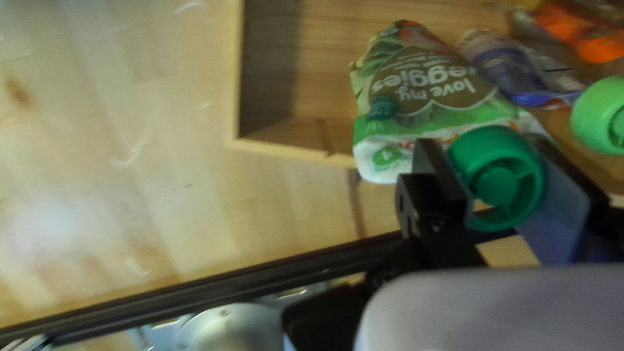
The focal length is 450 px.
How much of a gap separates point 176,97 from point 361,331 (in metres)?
0.273

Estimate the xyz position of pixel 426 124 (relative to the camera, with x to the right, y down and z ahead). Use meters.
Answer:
(0.047, -0.021, 0.183)

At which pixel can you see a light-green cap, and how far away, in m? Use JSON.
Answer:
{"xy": [618, 115], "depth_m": 0.187}

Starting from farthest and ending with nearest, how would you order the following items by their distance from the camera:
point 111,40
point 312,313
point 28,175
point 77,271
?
point 77,271
point 28,175
point 111,40
point 312,313

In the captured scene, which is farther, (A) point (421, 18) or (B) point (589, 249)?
(A) point (421, 18)

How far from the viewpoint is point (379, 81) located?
218mm

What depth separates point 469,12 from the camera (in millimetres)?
306

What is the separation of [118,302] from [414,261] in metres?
0.357

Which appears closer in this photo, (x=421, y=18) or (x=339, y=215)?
(x=421, y=18)

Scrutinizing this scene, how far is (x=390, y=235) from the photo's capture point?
39.6cm

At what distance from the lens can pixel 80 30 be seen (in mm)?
295

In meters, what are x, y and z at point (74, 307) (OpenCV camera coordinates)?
(-0.215, 0.119, 0.405)

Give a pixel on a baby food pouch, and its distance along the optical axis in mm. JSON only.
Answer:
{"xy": [427, 99], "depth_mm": 191}

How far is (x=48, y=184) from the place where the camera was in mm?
345

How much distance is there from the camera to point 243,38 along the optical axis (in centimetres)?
25.8

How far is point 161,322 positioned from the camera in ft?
1.358

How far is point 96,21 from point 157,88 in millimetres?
58

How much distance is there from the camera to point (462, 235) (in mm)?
120

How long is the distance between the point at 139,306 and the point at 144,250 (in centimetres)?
5.3
